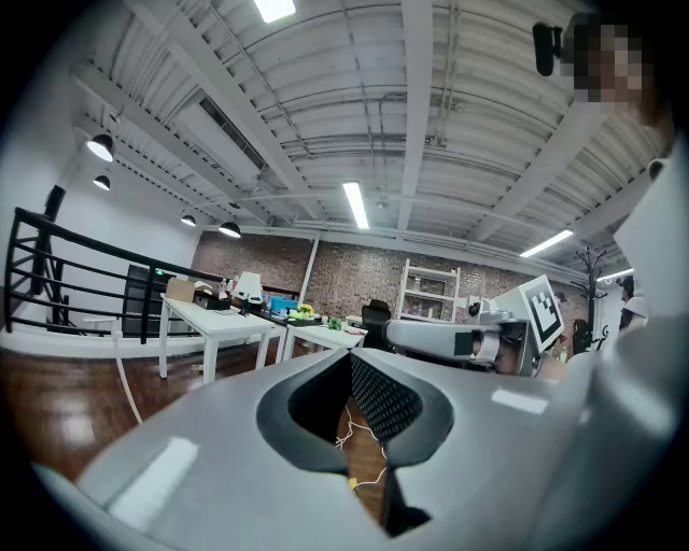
**Question:** Find which of point (x=349, y=174) and point (x=478, y=260) lies farther from the camera.
**Answer:** Point (x=478, y=260).

**Question:** How far from point (x=277, y=285) is point (x=373, y=288) (centimeters)?
**Answer:** Looks like 248cm.

**Question:** how far point (x=337, y=191) from point (x=361, y=323)
[centimeters]
**Answer:** ~253cm

**Question:** Work out how far point (x=373, y=288) is from the camera's viewpoint. [centimeters]
**Answer:** Somewhere near 358cm.

**Question:** What's the depth to point (x=277, y=285) (centimeters)?
**Answer:** 412cm.

**Question:** Checking: how far is point (x=361, y=323) from my camera right now (centimeters)?
**Answer:** Estimated at 293cm.

